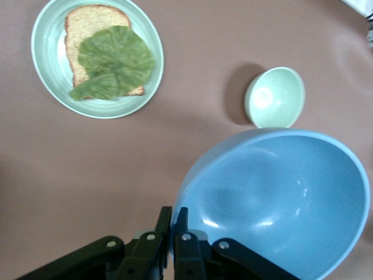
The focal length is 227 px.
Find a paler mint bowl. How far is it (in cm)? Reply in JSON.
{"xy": [275, 97], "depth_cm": 51.0}
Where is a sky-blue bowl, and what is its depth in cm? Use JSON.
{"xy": [279, 198], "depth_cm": 19.6}
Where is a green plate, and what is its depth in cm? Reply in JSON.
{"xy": [41, 70], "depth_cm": 34.5}
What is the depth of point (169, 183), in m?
0.49
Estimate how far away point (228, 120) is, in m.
0.50
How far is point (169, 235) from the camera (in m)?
0.14
